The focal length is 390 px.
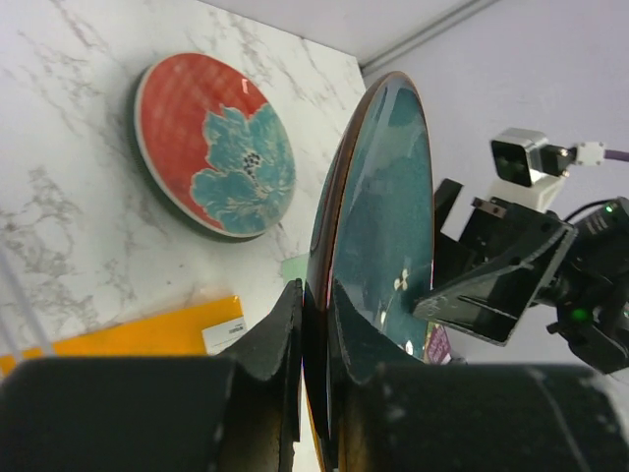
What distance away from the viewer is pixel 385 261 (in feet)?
0.806

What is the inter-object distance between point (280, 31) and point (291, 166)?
28.0cm

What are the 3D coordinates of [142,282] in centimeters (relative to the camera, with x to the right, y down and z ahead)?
(-16.7, 4.3, 36.1)

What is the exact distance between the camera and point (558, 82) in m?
0.704

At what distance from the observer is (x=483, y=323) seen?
0.937 ft

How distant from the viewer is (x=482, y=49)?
29.99 inches

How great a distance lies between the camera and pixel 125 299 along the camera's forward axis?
0.344m

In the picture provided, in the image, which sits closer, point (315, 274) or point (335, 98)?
point (315, 274)

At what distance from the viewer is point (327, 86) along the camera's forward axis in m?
0.720

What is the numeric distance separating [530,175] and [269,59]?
1.450 ft

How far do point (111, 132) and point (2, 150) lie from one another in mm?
93

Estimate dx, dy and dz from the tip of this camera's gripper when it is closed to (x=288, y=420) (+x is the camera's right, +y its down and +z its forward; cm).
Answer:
(-0.3, 0.8, -9.4)

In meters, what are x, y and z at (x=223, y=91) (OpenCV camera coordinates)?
(-0.118, -0.177, 0.467)

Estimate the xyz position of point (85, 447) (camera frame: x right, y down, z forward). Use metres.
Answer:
(-0.019, 0.017, 0.030)

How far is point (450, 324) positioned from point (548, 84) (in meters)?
0.649

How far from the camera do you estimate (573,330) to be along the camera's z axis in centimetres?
32.5

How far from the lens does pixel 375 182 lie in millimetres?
220

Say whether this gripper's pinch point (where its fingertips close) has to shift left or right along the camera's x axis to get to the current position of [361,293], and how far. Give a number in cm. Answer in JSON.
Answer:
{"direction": "right", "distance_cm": 2.5}

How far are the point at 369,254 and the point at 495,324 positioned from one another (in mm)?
131

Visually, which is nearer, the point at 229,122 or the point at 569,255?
the point at 569,255

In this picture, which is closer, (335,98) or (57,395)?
(57,395)

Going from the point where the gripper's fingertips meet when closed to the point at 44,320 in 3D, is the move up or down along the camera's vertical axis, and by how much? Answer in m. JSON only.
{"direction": "down", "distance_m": 0.045}

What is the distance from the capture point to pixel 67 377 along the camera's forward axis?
0.033m

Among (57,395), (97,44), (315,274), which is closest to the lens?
(57,395)

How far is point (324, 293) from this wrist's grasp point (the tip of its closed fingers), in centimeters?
3.4

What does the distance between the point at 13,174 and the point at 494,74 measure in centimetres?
79.5

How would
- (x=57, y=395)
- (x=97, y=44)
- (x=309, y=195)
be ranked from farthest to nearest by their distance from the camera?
(x=309, y=195)
(x=97, y=44)
(x=57, y=395)
